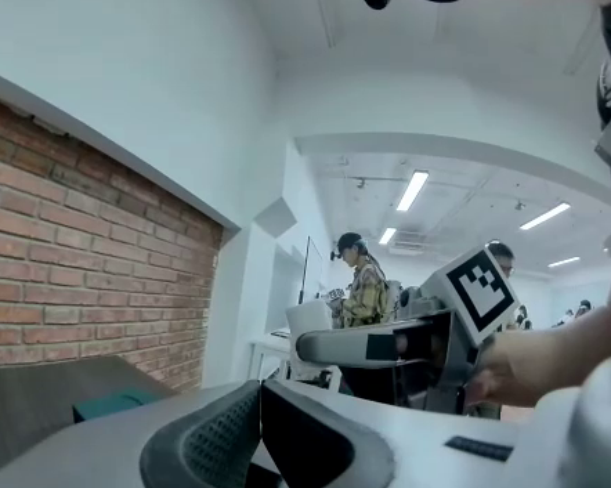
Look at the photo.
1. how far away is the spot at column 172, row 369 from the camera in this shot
About 74.5 cm.
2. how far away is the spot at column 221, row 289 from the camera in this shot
About 108.6 cm.
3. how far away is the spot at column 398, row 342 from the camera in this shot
About 14.5 cm.
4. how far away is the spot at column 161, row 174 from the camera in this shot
About 60.9 cm.
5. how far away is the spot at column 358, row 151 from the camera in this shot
About 151.1 cm.
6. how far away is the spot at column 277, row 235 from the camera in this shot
About 149.9 cm.
